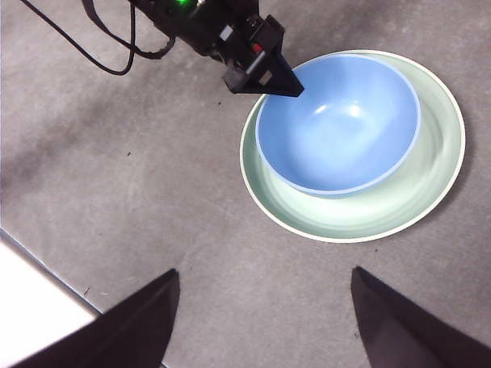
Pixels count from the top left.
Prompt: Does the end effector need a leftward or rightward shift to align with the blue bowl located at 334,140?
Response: Right.

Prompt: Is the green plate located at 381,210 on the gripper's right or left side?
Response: Right.

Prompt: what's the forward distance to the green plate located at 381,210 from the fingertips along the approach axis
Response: Roughly 190mm.

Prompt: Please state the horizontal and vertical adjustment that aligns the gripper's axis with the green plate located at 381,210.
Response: 103mm right and 59mm down.

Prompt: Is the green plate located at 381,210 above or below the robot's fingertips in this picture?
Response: Above.

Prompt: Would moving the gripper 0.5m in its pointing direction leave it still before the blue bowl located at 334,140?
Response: No.

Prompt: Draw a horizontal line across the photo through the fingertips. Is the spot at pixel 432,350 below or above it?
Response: Below.

